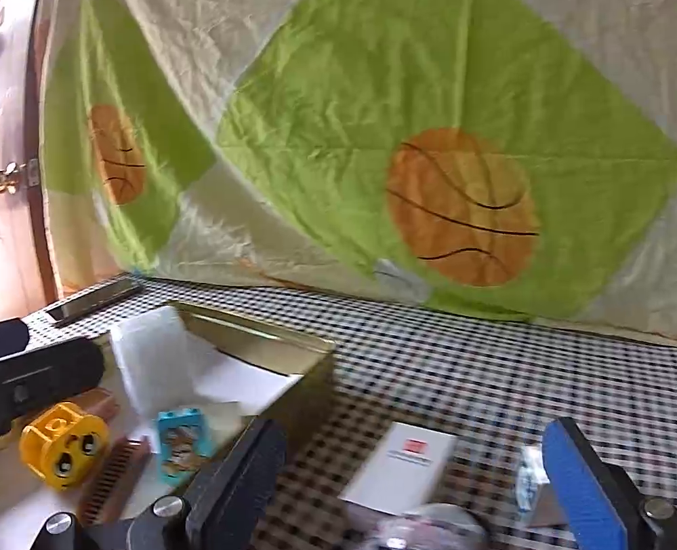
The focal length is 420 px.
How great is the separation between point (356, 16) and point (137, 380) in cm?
38.8

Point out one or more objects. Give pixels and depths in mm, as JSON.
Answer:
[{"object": "tray black-and-white checked tablecloth", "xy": [644, 387], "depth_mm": 286}, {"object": "white card box", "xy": [400, 465], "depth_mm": 212}]

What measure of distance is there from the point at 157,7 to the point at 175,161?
235 millimetres

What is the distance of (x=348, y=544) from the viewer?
0.188 metres

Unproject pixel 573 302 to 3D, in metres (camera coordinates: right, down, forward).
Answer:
(0.237, 0.025, 0.373)

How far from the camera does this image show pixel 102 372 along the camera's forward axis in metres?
0.128

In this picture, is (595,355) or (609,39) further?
(595,355)

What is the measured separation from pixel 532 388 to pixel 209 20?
0.548 meters

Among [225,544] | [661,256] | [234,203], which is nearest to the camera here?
[225,544]

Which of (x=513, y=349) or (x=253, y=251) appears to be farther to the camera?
(x=253, y=251)

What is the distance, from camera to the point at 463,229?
397 mm

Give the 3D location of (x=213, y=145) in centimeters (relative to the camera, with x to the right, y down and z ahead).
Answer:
(-16.5, -16.7, 50.5)

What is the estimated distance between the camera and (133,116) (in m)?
0.534

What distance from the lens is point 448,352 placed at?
0.378m

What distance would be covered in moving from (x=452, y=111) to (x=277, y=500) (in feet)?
1.166

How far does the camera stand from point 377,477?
0.205m

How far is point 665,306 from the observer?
1.077 feet

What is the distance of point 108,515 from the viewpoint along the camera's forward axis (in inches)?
7.15
